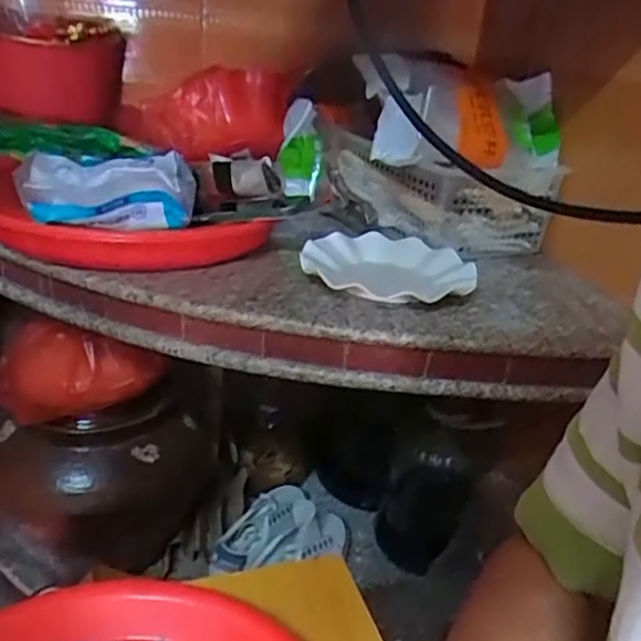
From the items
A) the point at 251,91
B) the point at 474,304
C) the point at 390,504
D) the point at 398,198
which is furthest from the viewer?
the point at 390,504

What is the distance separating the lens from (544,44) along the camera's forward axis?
2.895 ft

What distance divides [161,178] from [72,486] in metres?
0.405

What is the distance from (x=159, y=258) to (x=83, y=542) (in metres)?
0.437

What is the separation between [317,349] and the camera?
0.616 metres

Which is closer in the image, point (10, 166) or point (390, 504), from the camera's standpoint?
point (10, 166)

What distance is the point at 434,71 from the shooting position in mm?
758

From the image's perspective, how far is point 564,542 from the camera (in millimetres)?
368

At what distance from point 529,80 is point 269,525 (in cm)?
74.1

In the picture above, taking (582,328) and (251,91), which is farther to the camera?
(251,91)

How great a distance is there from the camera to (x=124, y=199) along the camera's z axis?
2.069ft

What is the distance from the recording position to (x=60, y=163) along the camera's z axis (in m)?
0.646

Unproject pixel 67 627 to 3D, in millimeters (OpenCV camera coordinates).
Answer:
(-143, 173, 372)

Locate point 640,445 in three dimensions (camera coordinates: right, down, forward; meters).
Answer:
(0.143, 0.056, 0.295)

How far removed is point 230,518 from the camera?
105.6 centimetres

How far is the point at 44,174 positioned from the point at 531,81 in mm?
636

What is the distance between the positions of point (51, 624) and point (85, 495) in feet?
1.564

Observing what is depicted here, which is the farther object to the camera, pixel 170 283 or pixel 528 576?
pixel 170 283

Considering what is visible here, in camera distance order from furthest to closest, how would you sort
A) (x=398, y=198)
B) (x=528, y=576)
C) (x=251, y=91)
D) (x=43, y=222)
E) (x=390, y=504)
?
1. (x=390, y=504)
2. (x=251, y=91)
3. (x=398, y=198)
4. (x=43, y=222)
5. (x=528, y=576)

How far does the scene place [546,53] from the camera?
0.876 metres

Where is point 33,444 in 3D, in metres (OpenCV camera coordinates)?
(-0.360, 0.156, 0.829)

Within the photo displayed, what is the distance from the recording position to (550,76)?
0.880 meters

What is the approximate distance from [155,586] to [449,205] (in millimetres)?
534
